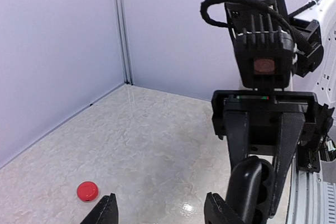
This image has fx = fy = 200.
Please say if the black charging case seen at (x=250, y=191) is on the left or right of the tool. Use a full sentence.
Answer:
Relative to the end effector, the black charging case seen at (x=250, y=191) falls on the right.
